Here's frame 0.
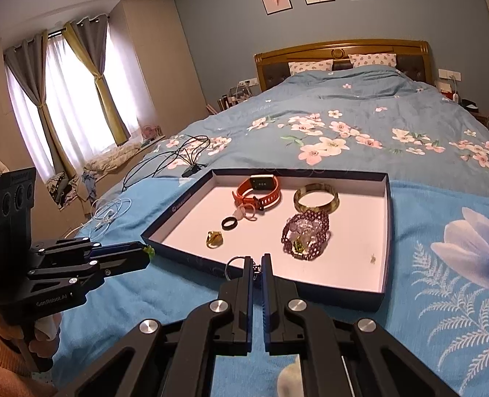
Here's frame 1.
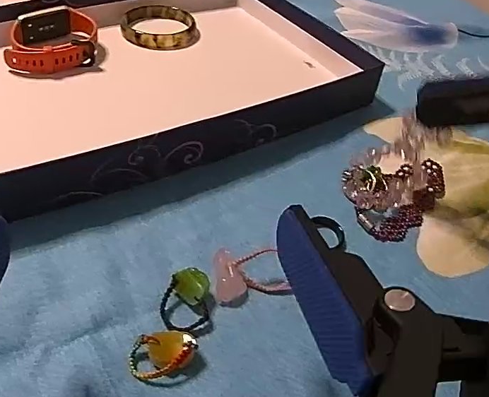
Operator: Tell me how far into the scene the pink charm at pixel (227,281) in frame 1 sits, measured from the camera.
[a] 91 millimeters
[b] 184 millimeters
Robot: b
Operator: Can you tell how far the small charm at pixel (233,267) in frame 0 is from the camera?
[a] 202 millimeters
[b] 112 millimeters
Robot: a
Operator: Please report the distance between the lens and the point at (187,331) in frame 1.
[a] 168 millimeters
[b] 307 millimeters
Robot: a
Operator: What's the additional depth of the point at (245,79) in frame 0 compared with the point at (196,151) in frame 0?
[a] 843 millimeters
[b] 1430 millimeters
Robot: b
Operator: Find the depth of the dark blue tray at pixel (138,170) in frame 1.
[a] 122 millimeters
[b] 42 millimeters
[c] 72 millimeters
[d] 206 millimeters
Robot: d
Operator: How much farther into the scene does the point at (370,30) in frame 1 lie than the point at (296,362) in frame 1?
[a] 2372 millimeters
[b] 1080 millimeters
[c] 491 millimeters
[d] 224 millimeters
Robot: d
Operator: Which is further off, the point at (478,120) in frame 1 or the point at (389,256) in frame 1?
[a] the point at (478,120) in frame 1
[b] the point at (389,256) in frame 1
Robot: b
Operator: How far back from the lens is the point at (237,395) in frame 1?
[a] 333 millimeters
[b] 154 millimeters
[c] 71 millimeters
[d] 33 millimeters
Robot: b
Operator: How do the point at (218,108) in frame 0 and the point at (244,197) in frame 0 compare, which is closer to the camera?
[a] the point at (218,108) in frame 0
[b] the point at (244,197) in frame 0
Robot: b
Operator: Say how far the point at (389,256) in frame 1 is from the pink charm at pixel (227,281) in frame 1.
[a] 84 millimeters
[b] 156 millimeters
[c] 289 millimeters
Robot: a
